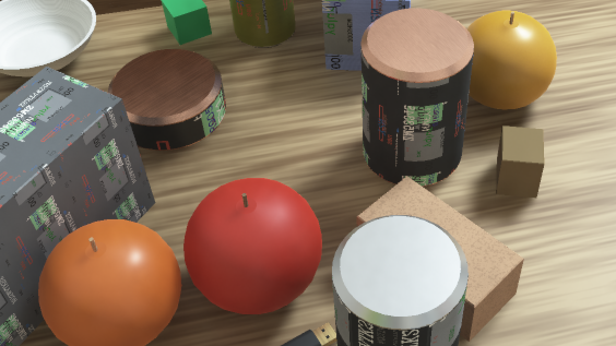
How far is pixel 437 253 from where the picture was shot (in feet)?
1.26

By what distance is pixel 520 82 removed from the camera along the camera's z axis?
56.9 cm

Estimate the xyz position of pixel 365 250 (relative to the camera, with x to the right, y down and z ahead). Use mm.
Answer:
(28, 38, 387)

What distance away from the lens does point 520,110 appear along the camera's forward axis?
614 mm

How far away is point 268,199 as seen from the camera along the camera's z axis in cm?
47.3

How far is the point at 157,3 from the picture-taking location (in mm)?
1105

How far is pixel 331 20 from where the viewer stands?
61.9 cm

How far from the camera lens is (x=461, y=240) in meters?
0.49

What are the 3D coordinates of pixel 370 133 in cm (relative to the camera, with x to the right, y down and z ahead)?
(4.4, -2.7, 55.0)

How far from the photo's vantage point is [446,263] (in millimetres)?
379

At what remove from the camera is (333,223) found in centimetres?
55.3

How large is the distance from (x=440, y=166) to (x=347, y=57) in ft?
0.47

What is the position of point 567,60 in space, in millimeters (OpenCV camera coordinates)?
(218, -95, 650)
